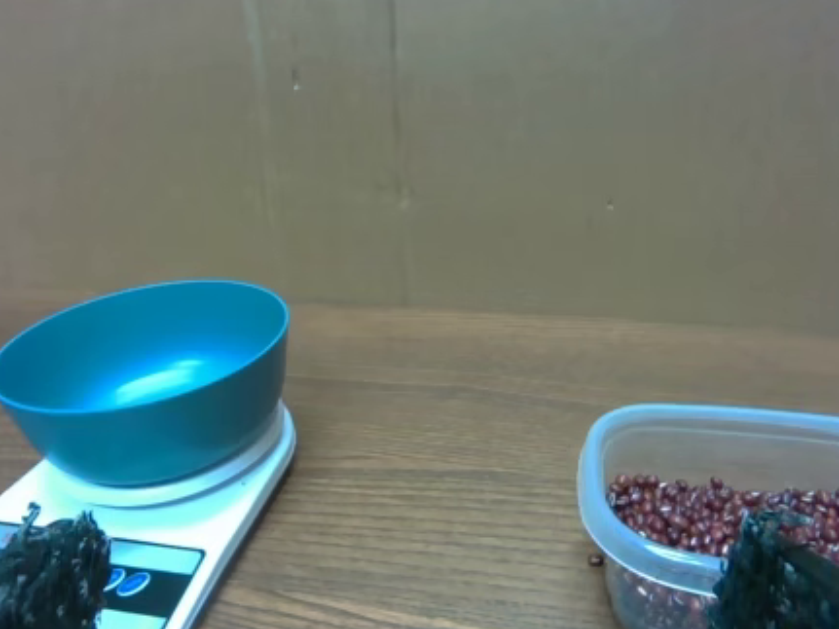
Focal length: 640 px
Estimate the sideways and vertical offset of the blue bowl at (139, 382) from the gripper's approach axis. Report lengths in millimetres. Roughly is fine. left 198 millimeters, down 148 millimeters
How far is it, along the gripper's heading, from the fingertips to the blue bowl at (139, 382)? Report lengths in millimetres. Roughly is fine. 309 millimeters
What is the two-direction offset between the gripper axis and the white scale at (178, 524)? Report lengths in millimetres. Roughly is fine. left 132 millimeters, down 169 millimeters
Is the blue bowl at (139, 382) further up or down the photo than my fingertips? up
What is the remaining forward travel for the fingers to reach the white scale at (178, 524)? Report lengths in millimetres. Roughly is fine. 192 millimeters
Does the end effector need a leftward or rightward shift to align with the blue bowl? left
